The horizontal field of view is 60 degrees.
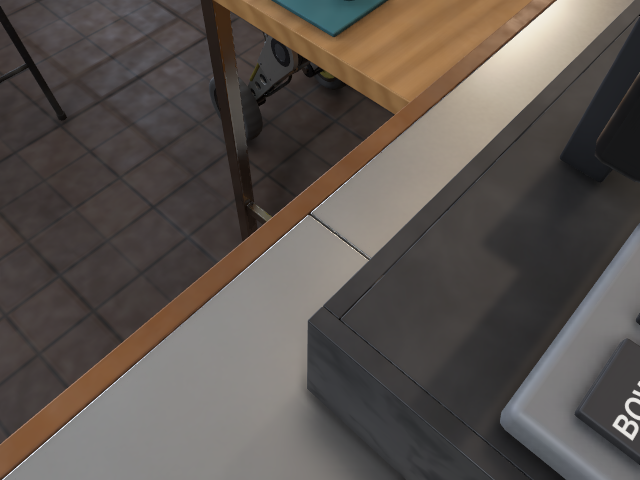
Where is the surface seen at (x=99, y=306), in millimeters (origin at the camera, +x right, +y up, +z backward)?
(-554, -167, -1399)

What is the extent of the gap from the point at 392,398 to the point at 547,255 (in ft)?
0.403

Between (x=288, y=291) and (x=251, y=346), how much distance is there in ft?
0.167

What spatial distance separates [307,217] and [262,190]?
3.836 feet

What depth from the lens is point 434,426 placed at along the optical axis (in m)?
0.261

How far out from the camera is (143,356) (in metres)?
0.392

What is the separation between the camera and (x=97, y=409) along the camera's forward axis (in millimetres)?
370

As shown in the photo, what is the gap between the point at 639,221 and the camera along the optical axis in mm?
329

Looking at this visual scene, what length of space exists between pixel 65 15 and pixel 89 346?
133.3 centimetres

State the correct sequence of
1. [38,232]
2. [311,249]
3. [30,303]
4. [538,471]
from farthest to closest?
[38,232] → [30,303] → [311,249] → [538,471]

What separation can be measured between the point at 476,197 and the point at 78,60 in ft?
6.257

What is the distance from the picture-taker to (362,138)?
1.732 metres

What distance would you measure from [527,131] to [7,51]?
2.052 m

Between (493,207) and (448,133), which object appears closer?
(493,207)

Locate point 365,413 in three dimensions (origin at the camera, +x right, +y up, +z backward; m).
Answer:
(0.026, -0.100, -0.321)

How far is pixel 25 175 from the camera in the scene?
1622 millimetres

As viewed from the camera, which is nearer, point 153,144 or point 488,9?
point 488,9

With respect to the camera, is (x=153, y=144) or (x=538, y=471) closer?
(x=538, y=471)

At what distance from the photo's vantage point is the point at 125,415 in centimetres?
36.8

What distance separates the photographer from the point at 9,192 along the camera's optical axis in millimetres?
1587

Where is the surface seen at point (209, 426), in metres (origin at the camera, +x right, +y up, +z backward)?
(-0.073, -0.123, -0.366)

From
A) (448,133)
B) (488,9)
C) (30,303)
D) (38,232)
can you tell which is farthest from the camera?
(38,232)

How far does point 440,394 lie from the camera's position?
26.9cm
